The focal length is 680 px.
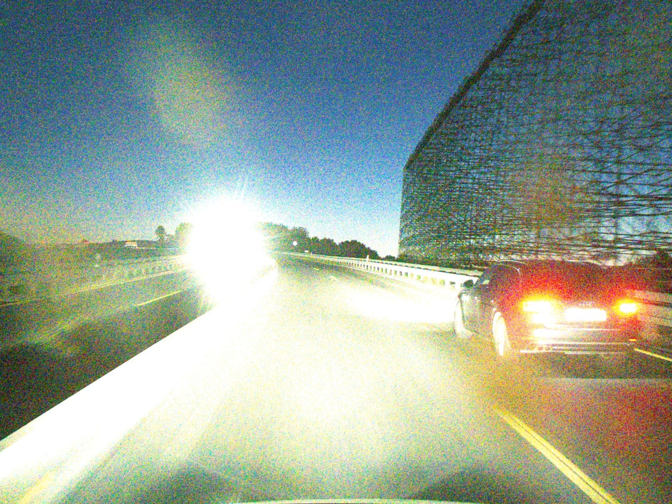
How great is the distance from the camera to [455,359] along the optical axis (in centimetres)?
974

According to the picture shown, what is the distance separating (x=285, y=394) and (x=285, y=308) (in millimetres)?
10627

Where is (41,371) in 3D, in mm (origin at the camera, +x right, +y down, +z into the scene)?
(-3699, 1427, 8499)

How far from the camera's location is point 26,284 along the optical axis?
2005cm

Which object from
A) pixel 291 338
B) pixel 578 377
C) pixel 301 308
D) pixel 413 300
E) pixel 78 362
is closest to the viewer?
pixel 578 377

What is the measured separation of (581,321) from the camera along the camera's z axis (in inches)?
315

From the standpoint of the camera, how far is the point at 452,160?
211ft

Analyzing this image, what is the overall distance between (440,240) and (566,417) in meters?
62.1

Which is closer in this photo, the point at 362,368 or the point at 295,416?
the point at 295,416

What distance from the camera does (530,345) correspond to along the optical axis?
8.73m

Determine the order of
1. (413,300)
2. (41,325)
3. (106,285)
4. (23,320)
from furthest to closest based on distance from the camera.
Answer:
(106,285)
(413,300)
(23,320)
(41,325)

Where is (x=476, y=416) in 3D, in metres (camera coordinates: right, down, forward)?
(1.32, 1.48, 6.43)

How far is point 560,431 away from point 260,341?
21.3 feet

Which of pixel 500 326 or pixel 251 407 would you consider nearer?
pixel 251 407

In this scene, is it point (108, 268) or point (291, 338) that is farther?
point (108, 268)

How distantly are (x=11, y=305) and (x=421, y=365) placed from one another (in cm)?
1322

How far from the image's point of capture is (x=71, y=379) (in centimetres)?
796

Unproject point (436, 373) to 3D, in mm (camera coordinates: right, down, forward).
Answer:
(1277, 1471, 8622)

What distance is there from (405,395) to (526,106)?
3687 cm

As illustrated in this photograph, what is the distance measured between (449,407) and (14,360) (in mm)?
6156

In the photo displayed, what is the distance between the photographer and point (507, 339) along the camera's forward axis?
9615 millimetres

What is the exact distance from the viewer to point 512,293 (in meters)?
9.69

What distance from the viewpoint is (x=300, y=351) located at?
407 inches
